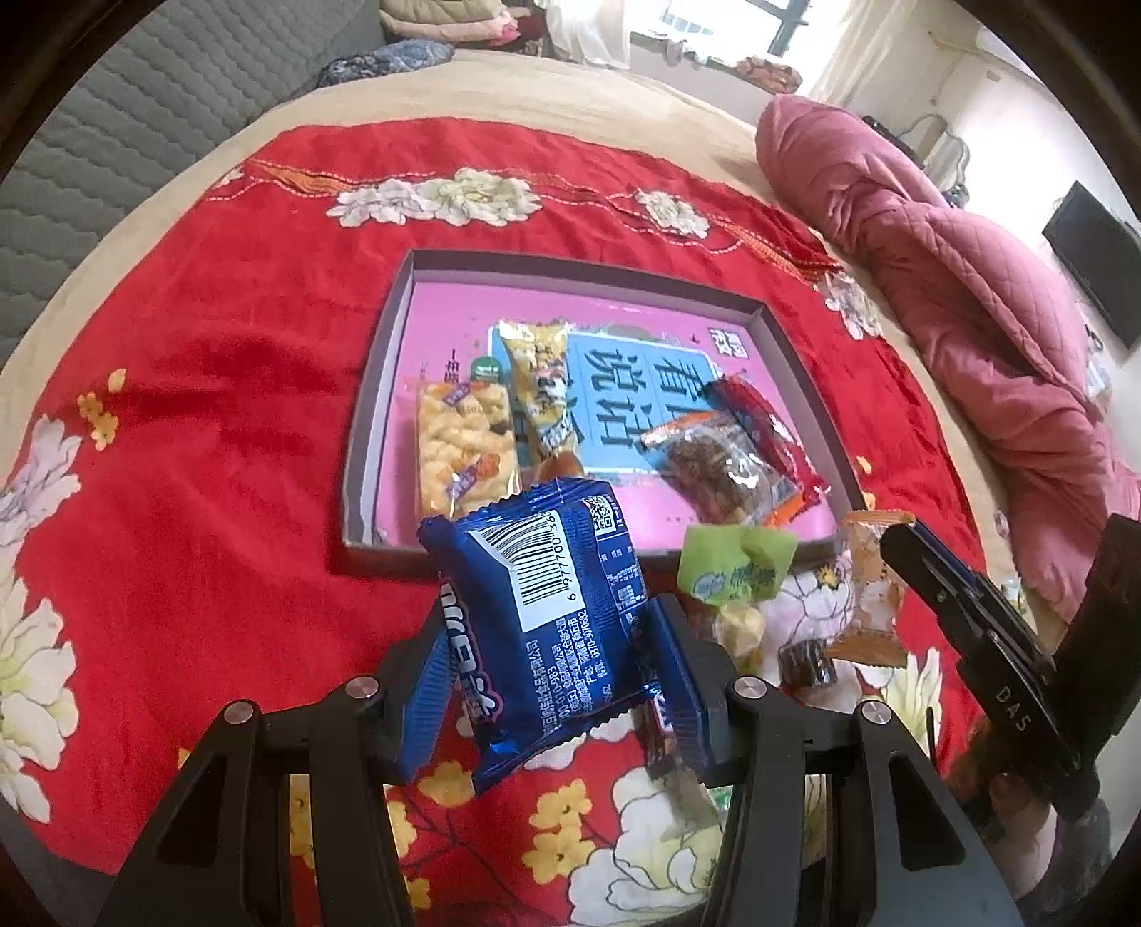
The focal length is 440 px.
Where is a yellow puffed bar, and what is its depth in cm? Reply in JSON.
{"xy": [463, 450], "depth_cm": 19.6}
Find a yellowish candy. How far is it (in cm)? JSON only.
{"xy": [742, 628], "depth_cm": 19.2}
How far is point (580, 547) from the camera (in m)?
0.11
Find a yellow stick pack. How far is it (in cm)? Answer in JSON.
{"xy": [538, 379], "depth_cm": 22.0}
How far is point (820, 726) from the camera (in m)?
0.07
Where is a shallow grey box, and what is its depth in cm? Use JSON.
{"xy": [384, 400], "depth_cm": 23.3}
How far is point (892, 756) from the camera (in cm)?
5.1
